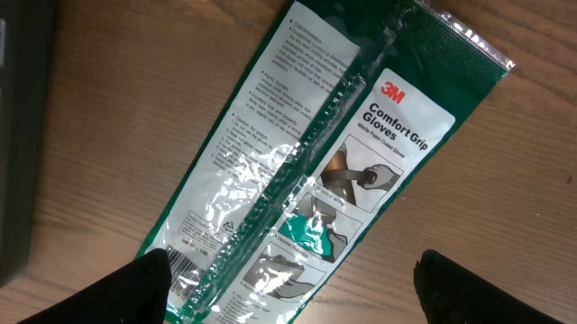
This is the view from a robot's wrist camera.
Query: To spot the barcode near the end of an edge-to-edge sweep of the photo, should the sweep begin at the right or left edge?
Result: right
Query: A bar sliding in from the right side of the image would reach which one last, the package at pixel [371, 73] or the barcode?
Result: the barcode
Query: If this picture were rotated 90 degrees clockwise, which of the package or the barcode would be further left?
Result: the barcode
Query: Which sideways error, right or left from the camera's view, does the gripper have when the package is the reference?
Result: left
